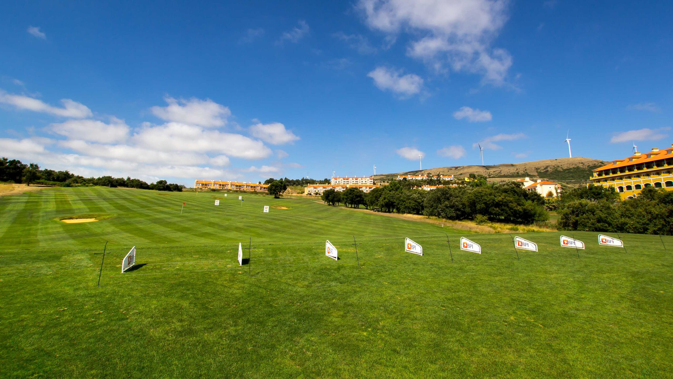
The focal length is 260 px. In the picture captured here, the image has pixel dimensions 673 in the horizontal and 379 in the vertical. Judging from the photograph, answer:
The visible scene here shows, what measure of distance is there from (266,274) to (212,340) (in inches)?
232

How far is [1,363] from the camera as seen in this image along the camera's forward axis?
6020mm

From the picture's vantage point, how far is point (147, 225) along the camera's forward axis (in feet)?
104

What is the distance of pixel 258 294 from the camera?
10961 millimetres

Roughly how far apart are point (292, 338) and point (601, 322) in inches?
415

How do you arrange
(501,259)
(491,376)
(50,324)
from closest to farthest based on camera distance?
(491,376)
(50,324)
(501,259)

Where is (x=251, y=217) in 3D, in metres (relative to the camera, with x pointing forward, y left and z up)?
(47.12, 15.46, -5.00)

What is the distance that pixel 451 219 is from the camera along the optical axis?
66625 mm

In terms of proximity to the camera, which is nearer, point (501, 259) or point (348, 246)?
point (501, 259)

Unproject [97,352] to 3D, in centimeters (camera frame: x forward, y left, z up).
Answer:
(672, 620, -423)

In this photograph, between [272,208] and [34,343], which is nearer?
[34,343]

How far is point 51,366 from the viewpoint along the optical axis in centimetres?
607

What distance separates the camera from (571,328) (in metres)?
8.62

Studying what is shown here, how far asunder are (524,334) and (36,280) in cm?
1891

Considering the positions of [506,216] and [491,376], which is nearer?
[491,376]

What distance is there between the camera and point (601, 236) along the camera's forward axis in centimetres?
2219

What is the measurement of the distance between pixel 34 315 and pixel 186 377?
646cm

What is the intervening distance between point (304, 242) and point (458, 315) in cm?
1465

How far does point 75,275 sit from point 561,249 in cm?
3045

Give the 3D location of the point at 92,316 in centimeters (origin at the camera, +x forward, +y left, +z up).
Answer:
(846, 795, -415)

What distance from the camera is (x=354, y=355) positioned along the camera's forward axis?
7.11m

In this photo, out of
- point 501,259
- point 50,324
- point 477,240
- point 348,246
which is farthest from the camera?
point 477,240

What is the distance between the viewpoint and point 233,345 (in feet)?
24.1
